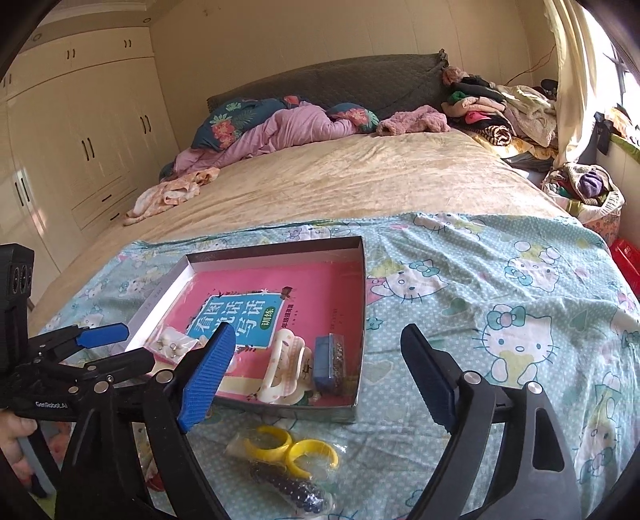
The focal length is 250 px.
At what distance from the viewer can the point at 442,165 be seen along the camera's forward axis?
640mm

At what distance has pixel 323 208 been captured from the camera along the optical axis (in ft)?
1.672

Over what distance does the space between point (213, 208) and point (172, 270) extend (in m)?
0.399

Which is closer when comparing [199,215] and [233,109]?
[199,215]

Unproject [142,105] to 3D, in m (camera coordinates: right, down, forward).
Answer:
(-1.933, -1.734, 1.749)

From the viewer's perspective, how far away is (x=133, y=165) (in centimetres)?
185.5

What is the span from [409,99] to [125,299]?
2.015m

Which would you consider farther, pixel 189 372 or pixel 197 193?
pixel 197 193

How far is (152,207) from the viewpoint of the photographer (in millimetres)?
920

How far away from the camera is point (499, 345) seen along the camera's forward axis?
175 millimetres

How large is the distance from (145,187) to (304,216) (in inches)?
98.20

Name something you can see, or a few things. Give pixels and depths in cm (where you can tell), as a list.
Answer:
- small blue box [326, 360]: 18.3 cm
- blue cat-print sheet [499, 288]: 23.3 cm
- clear bag [291, 447]

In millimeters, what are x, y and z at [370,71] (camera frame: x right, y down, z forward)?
(407, -1477, 1441)

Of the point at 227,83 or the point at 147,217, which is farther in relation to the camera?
the point at 227,83

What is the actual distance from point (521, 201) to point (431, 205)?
231 mm

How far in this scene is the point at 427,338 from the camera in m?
0.211

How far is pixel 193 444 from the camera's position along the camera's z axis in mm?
162

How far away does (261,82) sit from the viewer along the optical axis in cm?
170.1
